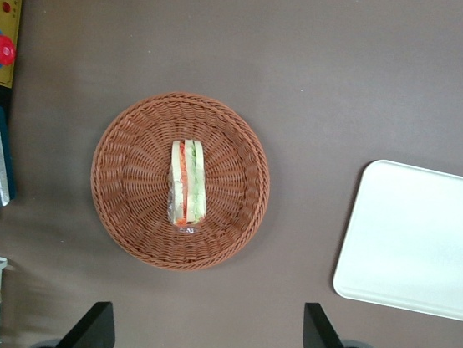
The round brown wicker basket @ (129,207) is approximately 29.4 centimetres in width.
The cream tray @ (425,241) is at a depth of 59.5 centimetres.
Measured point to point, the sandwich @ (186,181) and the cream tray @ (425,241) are 44.9 centimetres apart.
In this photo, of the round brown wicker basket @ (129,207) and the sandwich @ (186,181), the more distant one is the round brown wicker basket.
